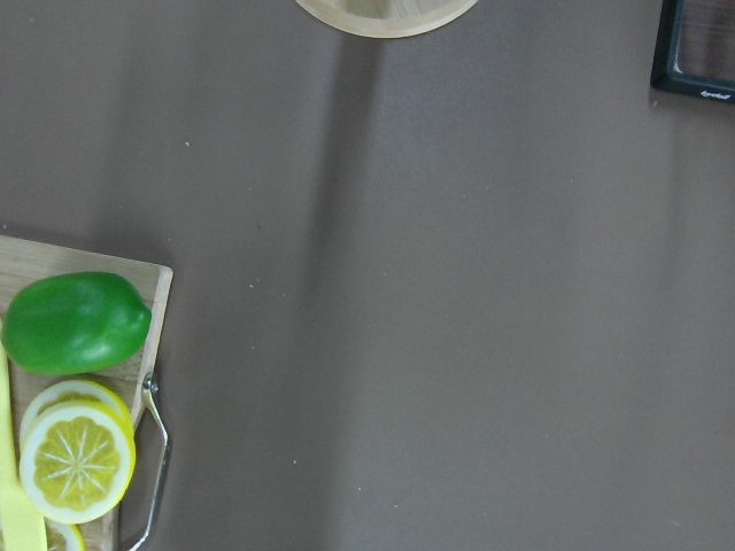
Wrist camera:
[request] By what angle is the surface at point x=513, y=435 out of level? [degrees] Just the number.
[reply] 0
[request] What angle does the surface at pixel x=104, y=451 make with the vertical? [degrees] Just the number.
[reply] 89
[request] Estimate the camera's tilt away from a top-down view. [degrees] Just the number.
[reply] 4
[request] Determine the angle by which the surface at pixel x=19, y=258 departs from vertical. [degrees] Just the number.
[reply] 89
